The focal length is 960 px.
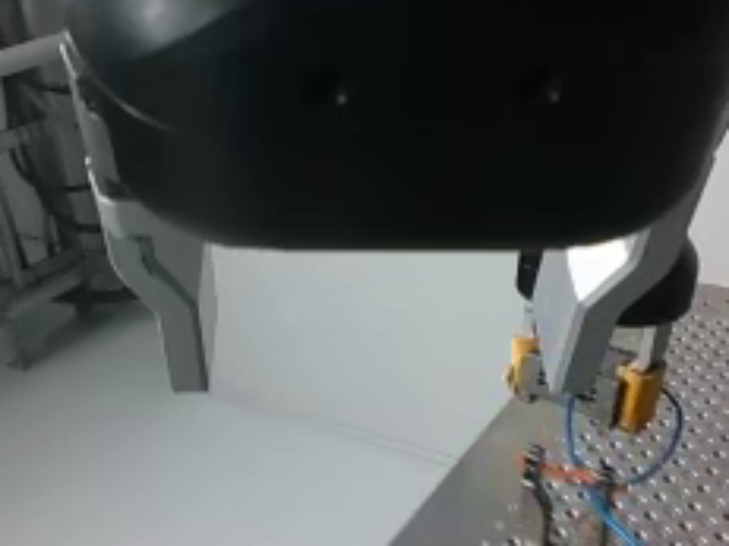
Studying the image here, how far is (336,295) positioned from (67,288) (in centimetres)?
76.5

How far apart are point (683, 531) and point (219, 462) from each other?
4.220 ft

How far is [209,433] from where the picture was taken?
1835 millimetres

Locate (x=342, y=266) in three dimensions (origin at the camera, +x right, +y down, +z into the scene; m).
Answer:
(-0.038, -0.011, 1.643)

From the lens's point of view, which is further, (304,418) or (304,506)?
(304,418)

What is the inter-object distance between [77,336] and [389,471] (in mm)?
917

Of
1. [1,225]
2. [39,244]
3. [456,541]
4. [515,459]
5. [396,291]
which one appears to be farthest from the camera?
[39,244]

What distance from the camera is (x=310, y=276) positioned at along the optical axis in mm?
1689

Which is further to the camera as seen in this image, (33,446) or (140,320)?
(140,320)

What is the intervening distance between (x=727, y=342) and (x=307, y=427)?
1177 millimetres

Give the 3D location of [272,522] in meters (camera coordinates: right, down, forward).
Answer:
(-0.154, 0.422, 1.598)

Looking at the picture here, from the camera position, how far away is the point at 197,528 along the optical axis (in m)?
1.590

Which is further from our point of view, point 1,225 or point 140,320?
point 140,320

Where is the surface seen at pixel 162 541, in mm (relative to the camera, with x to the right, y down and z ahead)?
(-337, 448, 1567)

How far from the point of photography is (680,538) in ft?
1.828

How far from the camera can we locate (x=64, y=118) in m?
2.030

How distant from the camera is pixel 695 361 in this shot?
0.735m

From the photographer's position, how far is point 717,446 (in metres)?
0.637

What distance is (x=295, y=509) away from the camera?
1624 mm

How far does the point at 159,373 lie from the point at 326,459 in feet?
1.627

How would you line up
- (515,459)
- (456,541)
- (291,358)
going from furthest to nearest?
(291,358) → (515,459) → (456,541)

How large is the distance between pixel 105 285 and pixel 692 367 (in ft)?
5.692

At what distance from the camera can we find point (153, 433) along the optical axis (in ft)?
6.050
